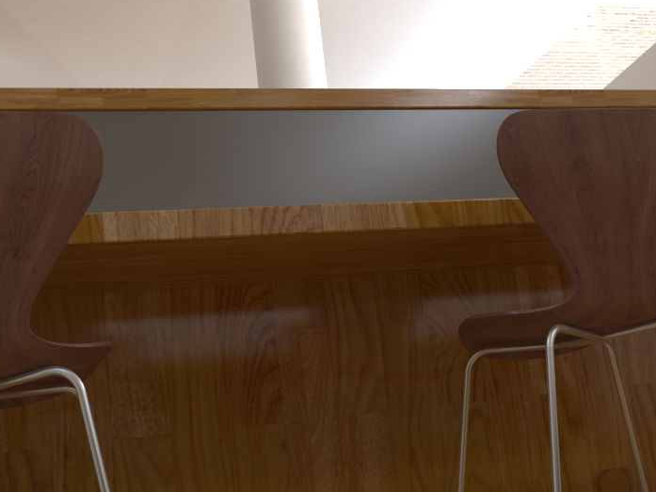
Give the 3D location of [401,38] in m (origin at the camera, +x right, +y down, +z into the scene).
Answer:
(0.57, -1.63, 6.61)

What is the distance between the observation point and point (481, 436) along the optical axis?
185cm

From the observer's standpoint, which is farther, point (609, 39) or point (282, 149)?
point (609, 39)

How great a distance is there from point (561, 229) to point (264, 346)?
2.42 ft

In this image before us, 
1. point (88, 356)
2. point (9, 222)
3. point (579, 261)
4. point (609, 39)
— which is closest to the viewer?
point (9, 222)

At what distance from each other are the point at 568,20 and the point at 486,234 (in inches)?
174

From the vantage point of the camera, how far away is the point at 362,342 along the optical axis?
6.00 ft

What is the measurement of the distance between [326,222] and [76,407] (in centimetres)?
67

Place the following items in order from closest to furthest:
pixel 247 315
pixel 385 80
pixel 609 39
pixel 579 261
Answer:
1. pixel 579 261
2. pixel 247 315
3. pixel 609 39
4. pixel 385 80

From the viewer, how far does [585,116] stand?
4.26 ft

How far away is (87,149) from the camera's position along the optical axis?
111 cm

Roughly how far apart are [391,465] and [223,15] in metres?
5.12

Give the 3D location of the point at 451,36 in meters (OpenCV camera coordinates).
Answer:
(0.96, -1.63, 6.58)

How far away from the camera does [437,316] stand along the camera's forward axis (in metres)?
1.89

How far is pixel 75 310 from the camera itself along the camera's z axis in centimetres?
169

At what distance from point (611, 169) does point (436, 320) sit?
0.68 m

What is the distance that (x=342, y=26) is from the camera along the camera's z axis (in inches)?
254

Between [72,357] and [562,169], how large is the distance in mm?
768

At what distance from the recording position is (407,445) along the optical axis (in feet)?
5.92

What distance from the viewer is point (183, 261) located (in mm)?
1490

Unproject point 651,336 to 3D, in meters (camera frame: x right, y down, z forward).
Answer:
(0.79, 0.22, 2.02)

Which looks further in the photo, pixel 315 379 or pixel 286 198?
pixel 286 198

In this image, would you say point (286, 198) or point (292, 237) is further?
point (286, 198)
